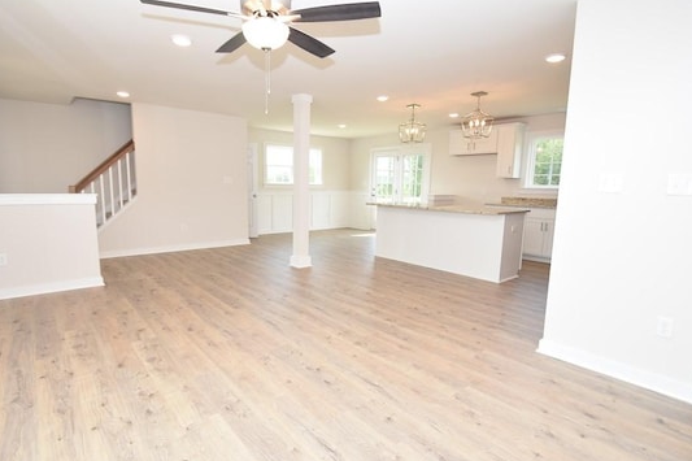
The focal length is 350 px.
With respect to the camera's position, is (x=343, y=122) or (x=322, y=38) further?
(x=343, y=122)

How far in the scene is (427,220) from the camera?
5.23 metres

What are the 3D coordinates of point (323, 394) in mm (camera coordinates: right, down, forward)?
(-138, 960, 2067)

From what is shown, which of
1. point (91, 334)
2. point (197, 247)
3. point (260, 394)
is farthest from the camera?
point (197, 247)

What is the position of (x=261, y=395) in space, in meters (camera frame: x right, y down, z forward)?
(-0.50, 0.96, 2.03)

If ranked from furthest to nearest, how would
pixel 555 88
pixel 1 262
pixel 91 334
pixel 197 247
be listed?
1. pixel 197 247
2. pixel 555 88
3. pixel 1 262
4. pixel 91 334

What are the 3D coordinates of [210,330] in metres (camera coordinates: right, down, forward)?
(-1.13, 0.83, 2.86)

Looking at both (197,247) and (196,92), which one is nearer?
(196,92)

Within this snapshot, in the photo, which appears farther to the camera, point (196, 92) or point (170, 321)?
point (196, 92)

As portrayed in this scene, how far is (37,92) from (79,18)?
317 centimetres

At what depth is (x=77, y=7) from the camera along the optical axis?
2.28 m

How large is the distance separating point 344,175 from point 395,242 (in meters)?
4.38

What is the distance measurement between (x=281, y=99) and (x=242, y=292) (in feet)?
9.22

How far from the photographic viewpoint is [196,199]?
6.02 meters

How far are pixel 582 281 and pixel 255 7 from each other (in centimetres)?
266

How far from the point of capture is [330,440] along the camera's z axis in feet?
5.57

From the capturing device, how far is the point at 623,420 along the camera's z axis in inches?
77.6

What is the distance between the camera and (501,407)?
2.03 meters

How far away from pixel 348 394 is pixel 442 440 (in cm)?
56

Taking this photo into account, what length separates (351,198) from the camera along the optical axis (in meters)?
9.70

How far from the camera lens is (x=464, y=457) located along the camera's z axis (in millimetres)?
1642

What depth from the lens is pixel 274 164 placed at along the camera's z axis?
8195 mm

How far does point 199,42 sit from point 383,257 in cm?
404
